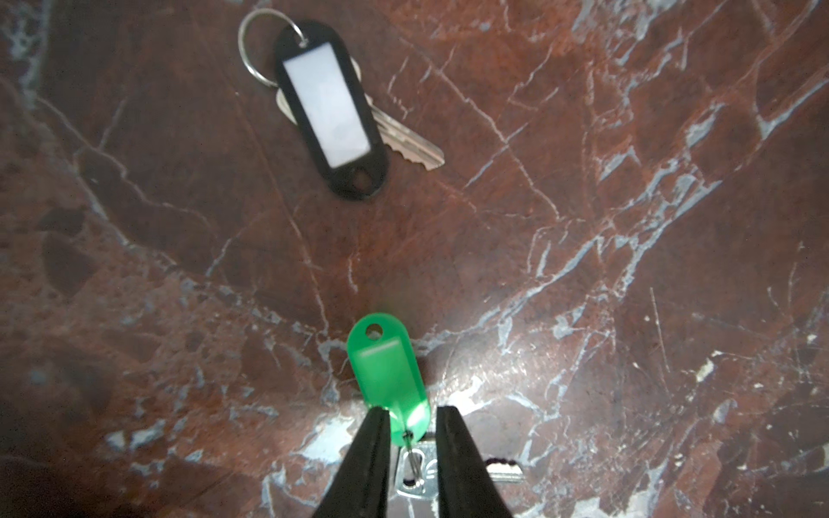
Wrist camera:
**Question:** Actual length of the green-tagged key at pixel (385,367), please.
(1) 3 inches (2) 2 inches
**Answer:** (2)

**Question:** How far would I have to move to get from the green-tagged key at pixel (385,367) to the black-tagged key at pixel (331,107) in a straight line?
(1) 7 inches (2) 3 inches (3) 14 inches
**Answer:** (2)

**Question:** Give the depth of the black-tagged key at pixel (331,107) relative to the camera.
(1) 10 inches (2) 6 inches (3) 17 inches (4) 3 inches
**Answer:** (4)

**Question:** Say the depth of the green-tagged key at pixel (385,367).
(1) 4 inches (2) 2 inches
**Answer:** (1)

